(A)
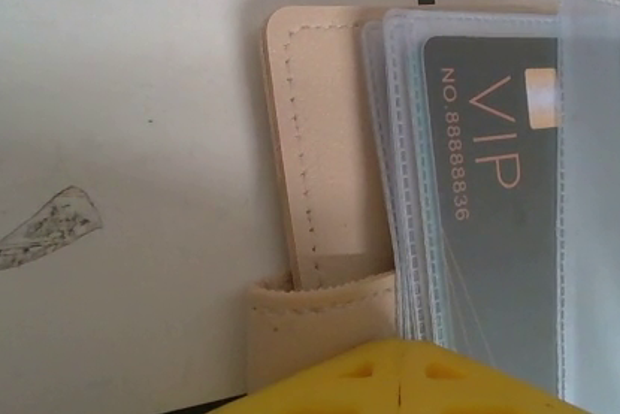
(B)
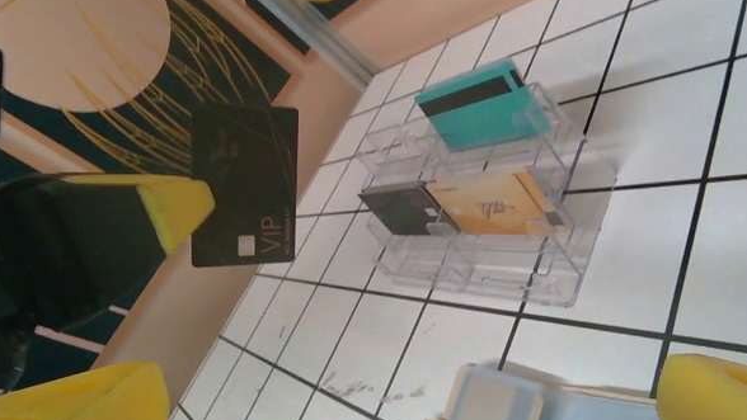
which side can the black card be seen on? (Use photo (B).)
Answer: left
